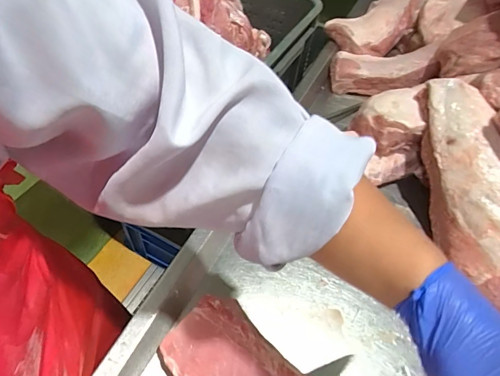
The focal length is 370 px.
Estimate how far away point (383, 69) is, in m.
0.866
